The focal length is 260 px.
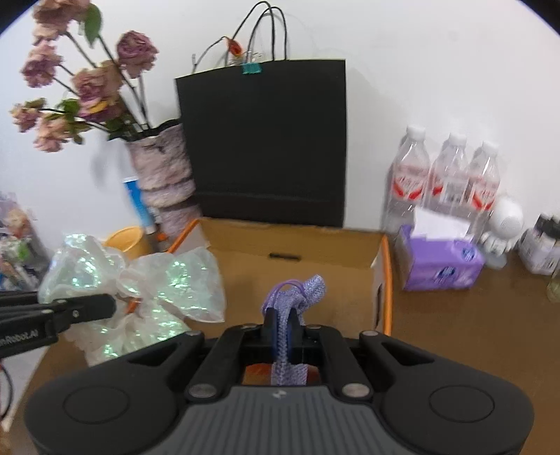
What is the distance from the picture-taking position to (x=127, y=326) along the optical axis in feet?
0.533

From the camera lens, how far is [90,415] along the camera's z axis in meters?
0.037

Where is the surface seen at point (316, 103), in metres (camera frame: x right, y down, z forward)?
(0.046, -0.188, 0.288)

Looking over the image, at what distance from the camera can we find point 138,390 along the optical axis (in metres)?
0.050

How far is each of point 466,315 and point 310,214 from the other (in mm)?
306

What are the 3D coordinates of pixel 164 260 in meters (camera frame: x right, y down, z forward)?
(-0.096, 0.006, 0.201)

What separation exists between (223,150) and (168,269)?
9.41 inches

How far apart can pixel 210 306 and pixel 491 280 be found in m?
0.486

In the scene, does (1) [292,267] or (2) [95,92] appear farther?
(1) [292,267]

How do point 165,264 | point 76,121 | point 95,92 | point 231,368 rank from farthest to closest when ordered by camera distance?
1. point 76,121
2. point 95,92
3. point 165,264
4. point 231,368

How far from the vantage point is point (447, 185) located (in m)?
0.366

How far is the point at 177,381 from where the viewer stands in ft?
0.207

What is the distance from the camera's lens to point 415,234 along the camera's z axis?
375mm

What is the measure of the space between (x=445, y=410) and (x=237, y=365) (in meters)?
0.059

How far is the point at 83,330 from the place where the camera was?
14.1 centimetres

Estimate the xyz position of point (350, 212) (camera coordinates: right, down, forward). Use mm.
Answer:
(145, -84, 521)

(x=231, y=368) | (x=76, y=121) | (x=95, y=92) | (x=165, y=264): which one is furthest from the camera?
(x=76, y=121)

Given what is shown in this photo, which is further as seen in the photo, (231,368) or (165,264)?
(165,264)

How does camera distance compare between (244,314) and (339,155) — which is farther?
(244,314)

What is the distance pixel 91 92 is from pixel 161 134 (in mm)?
161

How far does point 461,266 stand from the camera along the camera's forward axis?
1.097 feet

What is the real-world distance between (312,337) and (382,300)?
24.3 cm

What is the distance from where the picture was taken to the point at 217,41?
1.061 feet
